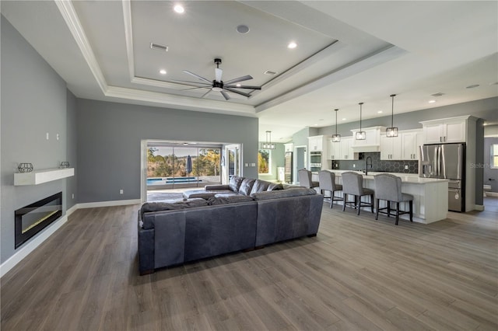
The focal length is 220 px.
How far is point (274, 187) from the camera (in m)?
4.180
